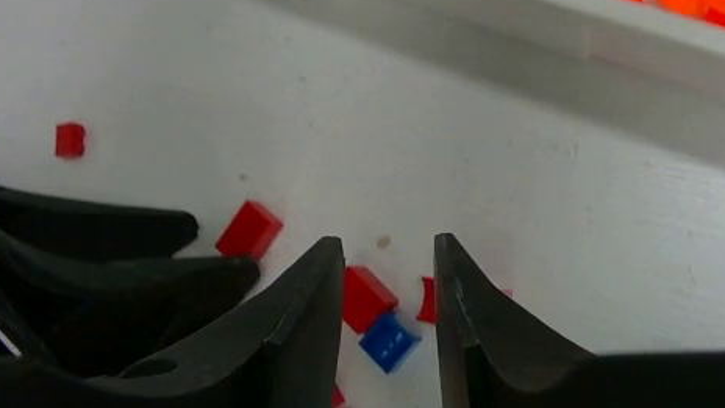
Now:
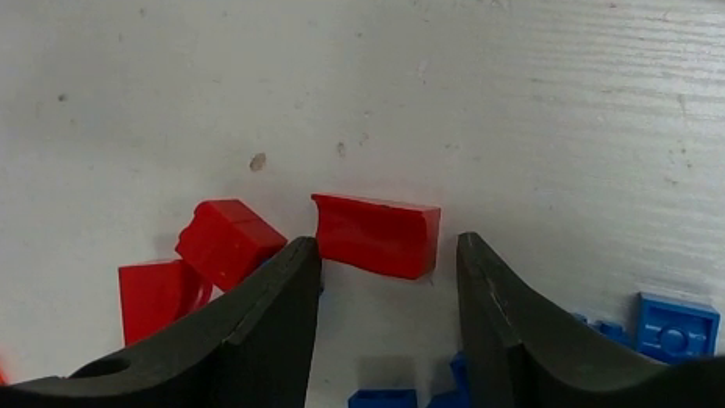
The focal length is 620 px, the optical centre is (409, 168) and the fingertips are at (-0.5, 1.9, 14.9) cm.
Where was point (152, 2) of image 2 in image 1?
[318, 118]
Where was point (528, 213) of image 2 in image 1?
[576, 301]
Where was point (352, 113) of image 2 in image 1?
[454, 215]
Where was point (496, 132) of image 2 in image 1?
[557, 241]
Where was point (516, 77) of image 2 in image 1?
[575, 205]
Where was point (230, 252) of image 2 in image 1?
[363, 305]
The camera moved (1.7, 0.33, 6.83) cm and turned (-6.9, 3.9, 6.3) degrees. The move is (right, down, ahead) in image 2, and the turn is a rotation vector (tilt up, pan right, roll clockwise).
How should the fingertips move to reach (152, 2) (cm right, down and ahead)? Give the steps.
Match in image 1: (318, 118)
Lens distortion: small
Without the rotation = (318, 118) rotated by (6.9, -3.9, -6.3) degrees = (263, 54)
Shift in x = 263 - 152 = 111 px
Pixels from centre = 263 - 409 = -146 px
Depth = (focal length · move right - pixels from centre · move ahead) / shift = (620 · 1.7 - (-146) · 6.83) / 111 = (1054 - (-997.18)) / 111 = 2051.18 / 111 = 18.5 cm
Right of the camera = (x - centre x) · depth / focal length = (152 - 409) · 18.5 / 620 = -7.7 cm
Down from the camera = (y - centre y) · depth / focal length = (2 - 168) · 18.5 / 620 = -5.0 cm
From the fingertips = (right, down, depth) - fingertips = (-7.7, -5.0, 18.5) - (-0.5, 1.9, 14.9) = (-7.2, -6.9, 3.6) cm
Is that point where the fingertips would close? no
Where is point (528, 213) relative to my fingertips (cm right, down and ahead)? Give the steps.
Match in image 1: (576, 301)
Lens distortion: small, but the point shifts too little to triangulate reliably
Depth by eye ≈ 14.9 cm
Right of the camera = (x - centre x) · depth / focal length = (528 - 409) · 14.9 / 620 = 2.9 cm
Down from the camera = (y - centre y) · depth / focal length = (213 - 168) · 14.9 / 620 = 1.1 cm
From the fingertips = (right, down, depth) - fingertips = (2.9, 1.1, 14.9) - (-0.5, 1.9, 14.9) = (3.4, -0.8, 0.0) cm
Is that point where the fingertips would close? maybe
